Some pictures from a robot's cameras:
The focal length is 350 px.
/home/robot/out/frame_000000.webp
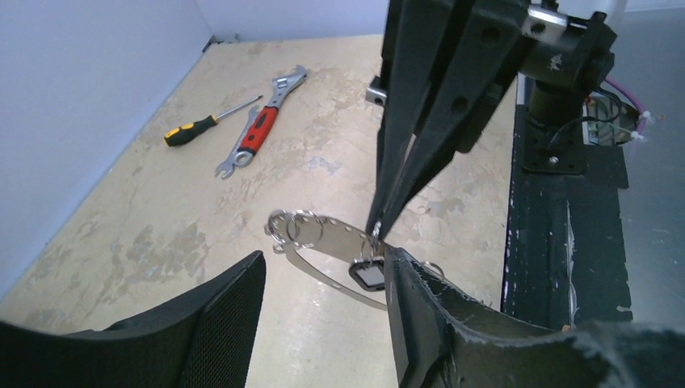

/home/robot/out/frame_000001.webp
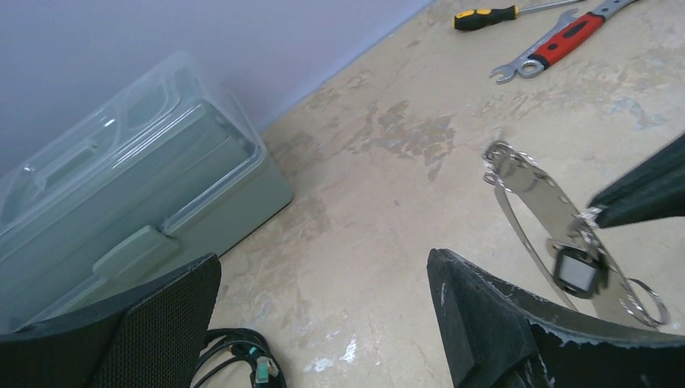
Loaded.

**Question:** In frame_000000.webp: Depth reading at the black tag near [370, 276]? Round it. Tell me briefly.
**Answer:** Its depth is about 0.21 m.

